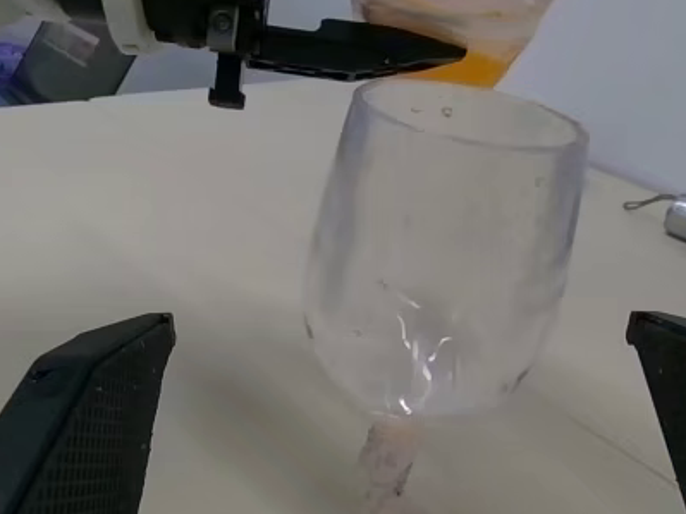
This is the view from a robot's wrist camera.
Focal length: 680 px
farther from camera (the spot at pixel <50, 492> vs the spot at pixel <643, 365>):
spot at pixel <643, 365>
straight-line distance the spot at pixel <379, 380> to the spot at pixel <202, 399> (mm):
158
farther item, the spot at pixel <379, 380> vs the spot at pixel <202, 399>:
spot at pixel <202, 399>
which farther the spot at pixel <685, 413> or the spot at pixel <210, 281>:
spot at pixel <210, 281>
